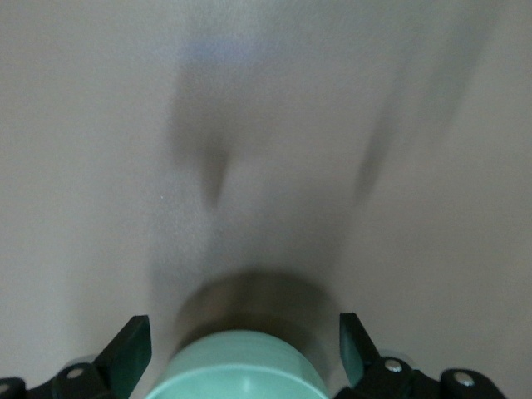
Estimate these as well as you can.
Q1. How far left/right, up/down and in/out from the fingertips is the green bowl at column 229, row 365? No need to be exact. Use a full sentence.
A1. Go 9 millimeters to the left, 24 millimeters down and 3 millimeters back.

